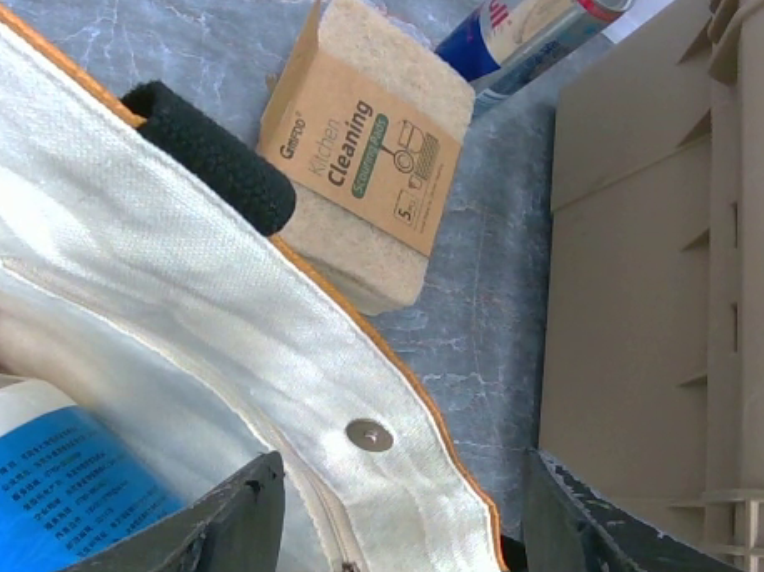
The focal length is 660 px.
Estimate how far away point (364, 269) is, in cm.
33.0
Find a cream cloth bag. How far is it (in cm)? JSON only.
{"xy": [94, 267], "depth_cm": 14.0}
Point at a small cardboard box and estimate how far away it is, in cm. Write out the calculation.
Location: (339, 134)
Edge pixels: (281, 77), (452, 174)
Span in pixels = sqrt((452 - 281)**2 + (174 - 77)**2) = 197 px
Real span ~ 10.3 cm
Depth = focal length * real span / span in pixels = 660 * 10.3 / 197 = 34.5 cm
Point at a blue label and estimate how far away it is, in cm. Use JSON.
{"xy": [50, 492], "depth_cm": 17.9}
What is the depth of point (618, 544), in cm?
9.1
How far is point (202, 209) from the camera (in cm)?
11.9
